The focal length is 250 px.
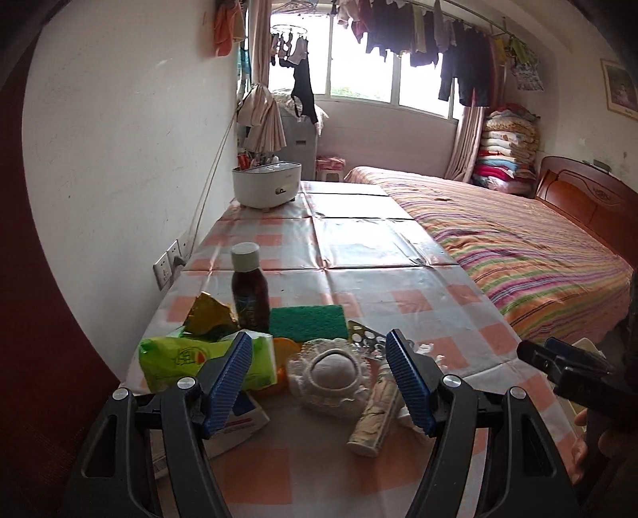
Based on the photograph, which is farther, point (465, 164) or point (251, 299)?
point (465, 164)

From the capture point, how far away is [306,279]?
0.40 metres

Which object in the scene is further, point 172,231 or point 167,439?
point 172,231

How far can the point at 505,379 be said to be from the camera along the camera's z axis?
0.738 ft

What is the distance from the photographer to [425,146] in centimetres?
245.7

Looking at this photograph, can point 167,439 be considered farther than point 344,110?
No

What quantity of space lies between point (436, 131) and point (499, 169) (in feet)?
2.92

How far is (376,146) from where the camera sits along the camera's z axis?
2462 mm

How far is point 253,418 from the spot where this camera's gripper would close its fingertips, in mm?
113

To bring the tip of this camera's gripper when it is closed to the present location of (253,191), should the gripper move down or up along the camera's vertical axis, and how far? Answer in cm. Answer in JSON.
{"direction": "up", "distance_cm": 25.4}

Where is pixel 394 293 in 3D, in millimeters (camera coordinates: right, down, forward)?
(122, 37, 381)

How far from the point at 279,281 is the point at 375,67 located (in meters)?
2.87

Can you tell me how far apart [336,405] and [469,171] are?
9.850ft

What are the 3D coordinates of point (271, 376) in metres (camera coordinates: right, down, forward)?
(-0.039, 0.089, 0.188)

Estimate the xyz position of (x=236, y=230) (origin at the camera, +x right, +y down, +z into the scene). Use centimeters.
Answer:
(-19.6, -9.7, 55.6)

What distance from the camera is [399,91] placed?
2.14 m

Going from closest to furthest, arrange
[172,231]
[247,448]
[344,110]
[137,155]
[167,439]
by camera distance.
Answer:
[167,439]
[247,448]
[137,155]
[172,231]
[344,110]

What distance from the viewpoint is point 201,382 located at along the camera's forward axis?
0.244 feet

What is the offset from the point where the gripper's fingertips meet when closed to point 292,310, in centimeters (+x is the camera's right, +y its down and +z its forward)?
(-3.1, 1.4, 16.3)

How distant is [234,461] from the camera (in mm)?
157

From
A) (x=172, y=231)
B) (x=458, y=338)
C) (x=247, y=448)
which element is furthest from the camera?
(x=172, y=231)

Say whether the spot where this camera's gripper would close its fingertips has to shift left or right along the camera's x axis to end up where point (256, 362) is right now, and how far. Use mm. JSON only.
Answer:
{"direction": "left", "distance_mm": 51}

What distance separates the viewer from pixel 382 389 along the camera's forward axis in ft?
0.67

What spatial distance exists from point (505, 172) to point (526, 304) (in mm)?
2406

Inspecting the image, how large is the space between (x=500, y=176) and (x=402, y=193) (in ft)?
6.47

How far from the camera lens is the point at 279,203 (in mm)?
688

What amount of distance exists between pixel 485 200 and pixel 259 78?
1.63 meters
